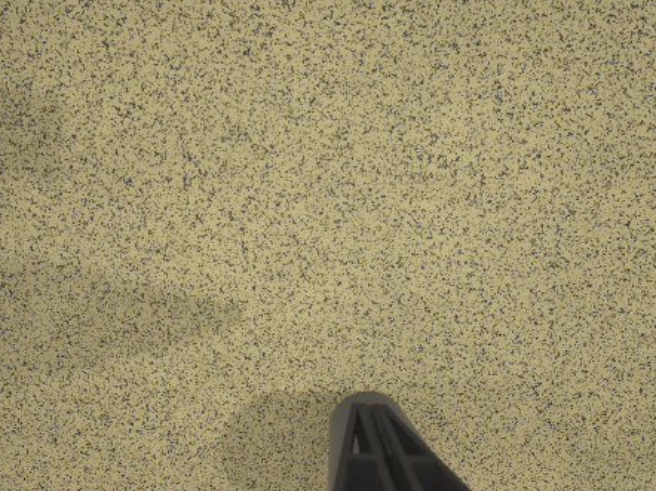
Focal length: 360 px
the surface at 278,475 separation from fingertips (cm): 15.8
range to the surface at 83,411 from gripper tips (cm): 20.2
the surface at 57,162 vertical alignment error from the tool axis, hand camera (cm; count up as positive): +9.0
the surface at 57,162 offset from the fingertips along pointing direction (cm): 9.9
